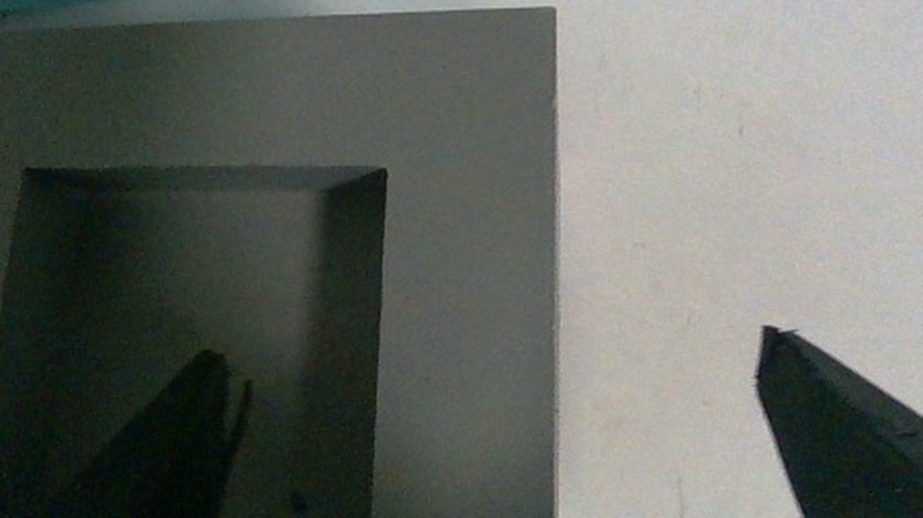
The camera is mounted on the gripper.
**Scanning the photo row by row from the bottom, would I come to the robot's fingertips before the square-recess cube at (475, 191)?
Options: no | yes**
yes

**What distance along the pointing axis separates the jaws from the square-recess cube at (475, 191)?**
9 millimeters

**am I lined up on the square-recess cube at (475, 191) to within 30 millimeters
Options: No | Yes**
Yes

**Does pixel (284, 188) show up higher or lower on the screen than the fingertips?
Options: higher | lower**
higher

